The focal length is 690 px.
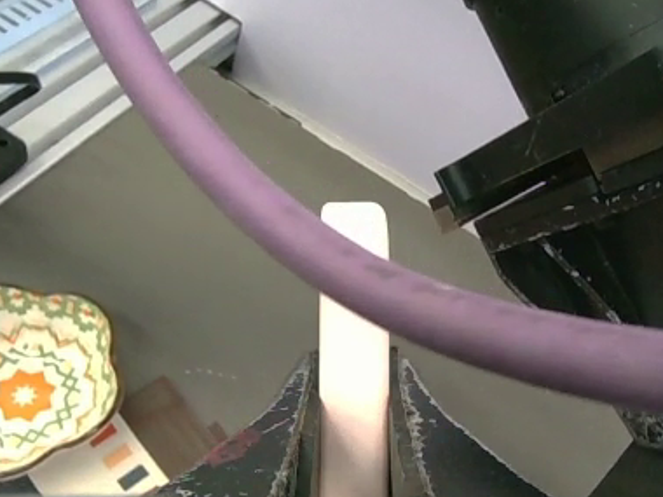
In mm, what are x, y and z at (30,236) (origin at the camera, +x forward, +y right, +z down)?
(420, -179, -7)

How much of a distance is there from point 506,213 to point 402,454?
0.096 m

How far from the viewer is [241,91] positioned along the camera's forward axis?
0.533 meters

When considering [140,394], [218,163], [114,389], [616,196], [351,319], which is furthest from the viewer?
[140,394]

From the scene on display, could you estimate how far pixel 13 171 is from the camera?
441 millimetres

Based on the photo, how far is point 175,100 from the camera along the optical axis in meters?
0.080

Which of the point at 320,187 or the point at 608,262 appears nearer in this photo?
the point at 608,262

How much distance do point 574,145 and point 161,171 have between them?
37.3cm

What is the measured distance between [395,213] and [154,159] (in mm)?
172

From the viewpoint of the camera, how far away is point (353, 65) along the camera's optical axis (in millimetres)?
543

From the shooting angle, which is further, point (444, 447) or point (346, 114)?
point (346, 114)

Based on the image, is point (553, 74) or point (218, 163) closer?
point (218, 163)

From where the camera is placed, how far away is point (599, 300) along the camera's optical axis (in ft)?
0.576

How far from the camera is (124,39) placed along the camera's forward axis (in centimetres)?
8.2

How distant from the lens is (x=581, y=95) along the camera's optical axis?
5.18 inches

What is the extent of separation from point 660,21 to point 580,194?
39 mm

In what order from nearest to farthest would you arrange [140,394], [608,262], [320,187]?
[608,262], [140,394], [320,187]

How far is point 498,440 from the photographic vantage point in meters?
0.415

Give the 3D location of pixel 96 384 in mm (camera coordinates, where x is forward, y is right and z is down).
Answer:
(359, -121, 71)

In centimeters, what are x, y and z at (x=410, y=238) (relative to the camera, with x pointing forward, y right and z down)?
(49.3, 5.8, -0.7)

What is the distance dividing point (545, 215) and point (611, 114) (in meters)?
0.040

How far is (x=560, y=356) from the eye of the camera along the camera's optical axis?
0.055 m

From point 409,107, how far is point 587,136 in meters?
0.414
